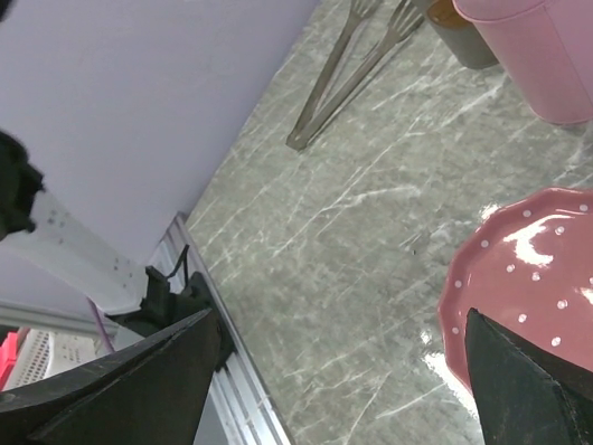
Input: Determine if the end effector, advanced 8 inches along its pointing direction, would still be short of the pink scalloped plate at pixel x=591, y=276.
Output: No.
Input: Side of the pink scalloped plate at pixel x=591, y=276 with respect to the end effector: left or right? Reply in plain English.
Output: With respect to the fingers, the pink scalloped plate at pixel x=591, y=276 is located on the right.
